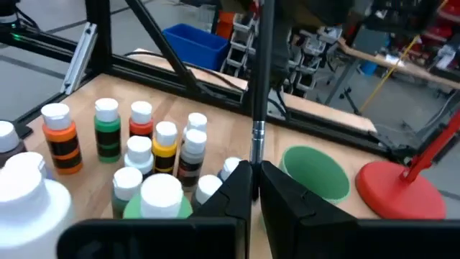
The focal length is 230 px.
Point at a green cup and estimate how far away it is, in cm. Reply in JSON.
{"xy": [310, 166], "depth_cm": 31.2}
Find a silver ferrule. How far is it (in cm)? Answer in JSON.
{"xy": [257, 124], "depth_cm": 10.3}
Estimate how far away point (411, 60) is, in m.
2.10
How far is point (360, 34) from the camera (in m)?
1.75
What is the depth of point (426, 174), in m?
2.13
